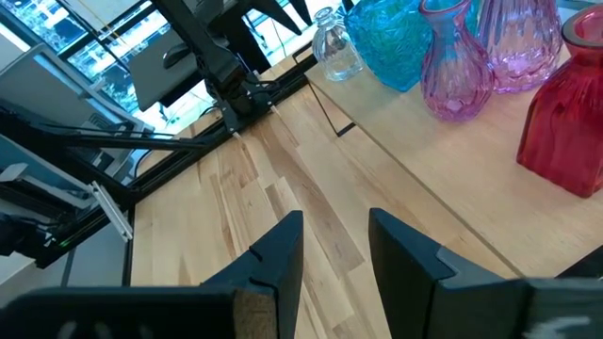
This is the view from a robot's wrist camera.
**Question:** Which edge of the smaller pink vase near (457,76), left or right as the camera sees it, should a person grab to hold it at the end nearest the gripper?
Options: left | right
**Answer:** left

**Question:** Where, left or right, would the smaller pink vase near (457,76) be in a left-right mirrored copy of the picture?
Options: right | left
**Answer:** left

